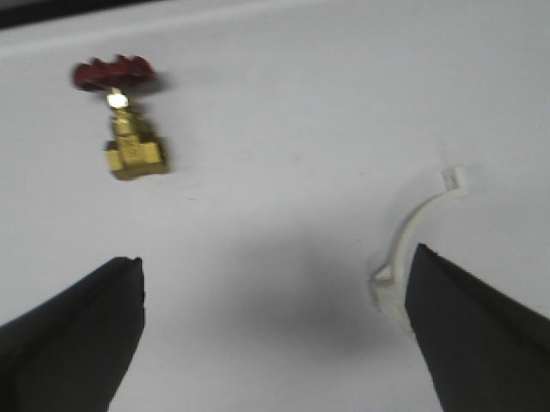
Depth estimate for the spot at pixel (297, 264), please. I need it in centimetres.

29 centimetres

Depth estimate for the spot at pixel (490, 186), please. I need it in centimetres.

30 centimetres

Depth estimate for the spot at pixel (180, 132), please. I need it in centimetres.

30 centimetres

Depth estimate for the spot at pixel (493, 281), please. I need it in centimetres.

29 centimetres

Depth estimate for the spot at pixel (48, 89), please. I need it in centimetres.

30 centimetres

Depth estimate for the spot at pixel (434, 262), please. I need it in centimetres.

11 centimetres

